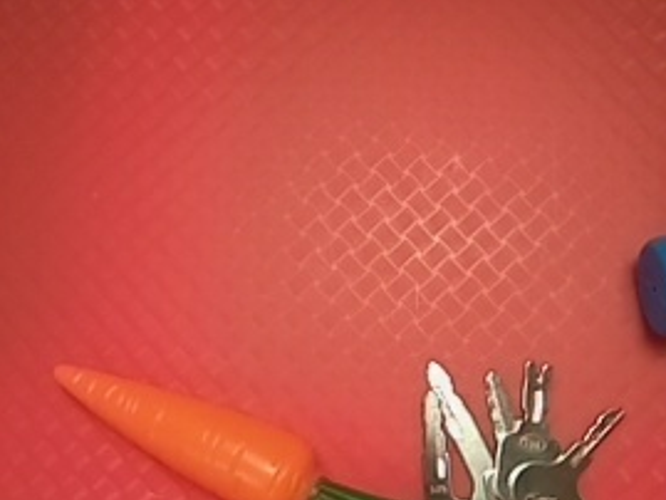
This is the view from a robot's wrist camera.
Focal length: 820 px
- Does this frame include the orange carrot? (yes/no)
- Yes.
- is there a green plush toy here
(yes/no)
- No.
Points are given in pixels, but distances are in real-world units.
- Please estimate how far the spot at [11, 226] lies from the spot at [105, 58].
- About 0.071m.
- how far away is the silver keys @ [508, 461] from the camera in this shot
(Use None if it's out of view.)
- About 0.271m.
